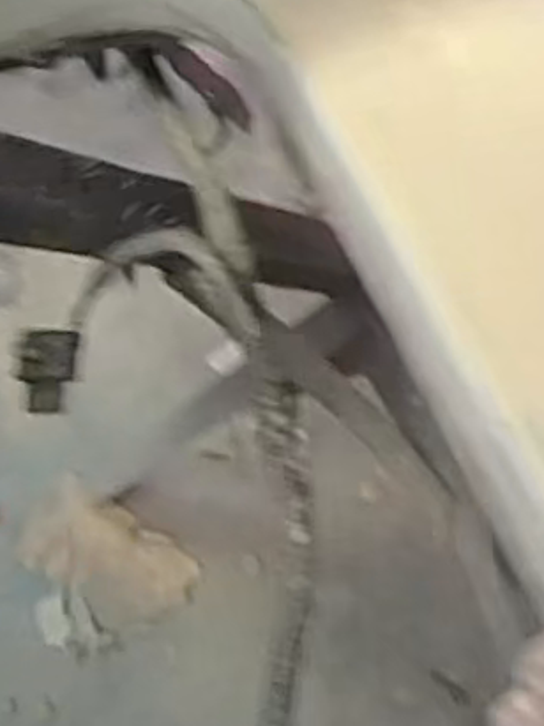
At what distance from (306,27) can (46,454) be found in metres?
1.110

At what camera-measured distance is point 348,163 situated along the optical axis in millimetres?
199

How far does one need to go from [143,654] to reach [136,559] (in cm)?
10.3

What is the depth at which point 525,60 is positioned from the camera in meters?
0.210

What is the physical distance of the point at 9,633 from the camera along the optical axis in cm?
122.4

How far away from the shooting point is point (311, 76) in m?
0.208

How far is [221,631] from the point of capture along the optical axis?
3.960 ft

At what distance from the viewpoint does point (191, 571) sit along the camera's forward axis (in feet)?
4.056

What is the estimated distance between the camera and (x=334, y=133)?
20.1cm

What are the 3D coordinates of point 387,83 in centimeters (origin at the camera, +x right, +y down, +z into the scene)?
(2.2, -5.3, 20.5)

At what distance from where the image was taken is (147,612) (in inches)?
48.22

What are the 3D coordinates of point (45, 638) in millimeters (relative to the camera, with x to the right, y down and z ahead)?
(-247, 298, 1216)

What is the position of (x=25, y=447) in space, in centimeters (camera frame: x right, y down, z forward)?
(-28.6, 9.7, 128.5)

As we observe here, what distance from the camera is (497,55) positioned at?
21.0 centimetres

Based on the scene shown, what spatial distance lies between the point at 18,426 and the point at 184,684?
1.143 ft
